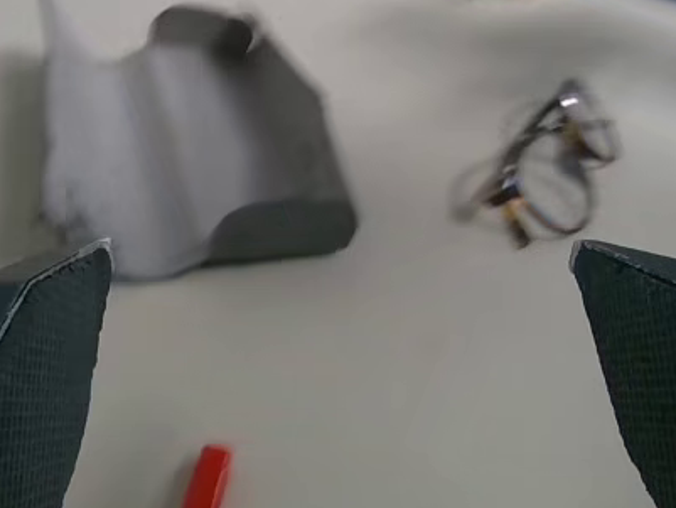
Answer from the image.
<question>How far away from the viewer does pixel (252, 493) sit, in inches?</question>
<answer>7.2 in.</answer>
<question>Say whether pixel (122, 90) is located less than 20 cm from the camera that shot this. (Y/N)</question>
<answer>N.</answer>
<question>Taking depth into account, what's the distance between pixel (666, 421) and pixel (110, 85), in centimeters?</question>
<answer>28.0 cm.</answer>
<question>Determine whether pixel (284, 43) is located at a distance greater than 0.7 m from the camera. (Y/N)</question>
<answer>N.</answer>
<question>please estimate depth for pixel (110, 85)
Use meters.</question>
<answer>0.301 m.</answer>
